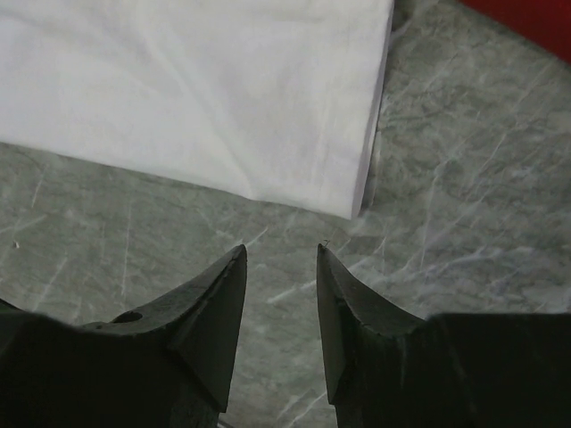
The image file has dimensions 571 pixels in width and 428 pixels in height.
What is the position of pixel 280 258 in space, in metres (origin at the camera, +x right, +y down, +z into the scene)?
(-0.008, 0.032, 0.241)

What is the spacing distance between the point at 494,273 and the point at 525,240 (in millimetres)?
25

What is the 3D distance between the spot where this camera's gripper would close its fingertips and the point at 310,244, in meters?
0.08

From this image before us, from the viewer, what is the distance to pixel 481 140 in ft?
0.61

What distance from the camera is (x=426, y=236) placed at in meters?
0.21

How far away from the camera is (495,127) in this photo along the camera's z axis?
0.18m

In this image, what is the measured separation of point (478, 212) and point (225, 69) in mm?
169

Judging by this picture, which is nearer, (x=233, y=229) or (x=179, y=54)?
(x=179, y=54)

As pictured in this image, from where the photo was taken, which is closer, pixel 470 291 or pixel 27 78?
pixel 470 291

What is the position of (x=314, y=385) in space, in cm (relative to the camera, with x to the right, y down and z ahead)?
(1.7, 13.3, 26.8)

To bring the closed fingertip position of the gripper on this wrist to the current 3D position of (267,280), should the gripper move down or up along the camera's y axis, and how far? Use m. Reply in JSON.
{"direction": "down", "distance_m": 0.030}

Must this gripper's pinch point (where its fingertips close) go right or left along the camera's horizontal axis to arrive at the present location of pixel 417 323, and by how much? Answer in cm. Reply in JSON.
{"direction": "right", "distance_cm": 3.1}

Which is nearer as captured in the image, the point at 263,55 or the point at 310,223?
the point at 263,55

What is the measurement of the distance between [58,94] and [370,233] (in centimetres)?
23.8

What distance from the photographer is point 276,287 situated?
0.819 ft

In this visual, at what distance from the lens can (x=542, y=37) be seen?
0.15 metres

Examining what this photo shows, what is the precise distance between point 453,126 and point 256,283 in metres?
0.16

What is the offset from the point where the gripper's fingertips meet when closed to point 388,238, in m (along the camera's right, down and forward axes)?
(0.064, -0.002, 0.067)

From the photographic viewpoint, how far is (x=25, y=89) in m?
0.25

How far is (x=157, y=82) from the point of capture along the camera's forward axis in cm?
22.3

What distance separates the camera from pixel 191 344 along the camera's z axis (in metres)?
0.07

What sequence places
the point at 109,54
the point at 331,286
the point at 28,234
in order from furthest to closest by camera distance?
1. the point at 28,234
2. the point at 109,54
3. the point at 331,286

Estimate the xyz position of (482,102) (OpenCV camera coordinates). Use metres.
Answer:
(0.098, -0.057, 0.180)

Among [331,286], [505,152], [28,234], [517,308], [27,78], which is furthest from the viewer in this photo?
[28,234]

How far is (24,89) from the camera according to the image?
25.4 cm

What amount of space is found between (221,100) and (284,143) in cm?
4.7

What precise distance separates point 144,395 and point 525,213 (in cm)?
20.4
